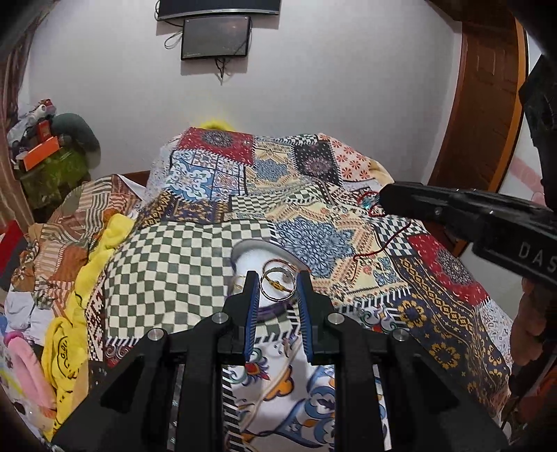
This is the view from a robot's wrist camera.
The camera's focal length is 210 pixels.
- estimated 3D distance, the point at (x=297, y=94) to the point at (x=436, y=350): 146 cm.
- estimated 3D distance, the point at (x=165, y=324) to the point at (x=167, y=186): 31 cm.
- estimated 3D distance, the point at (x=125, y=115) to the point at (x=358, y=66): 163 cm.
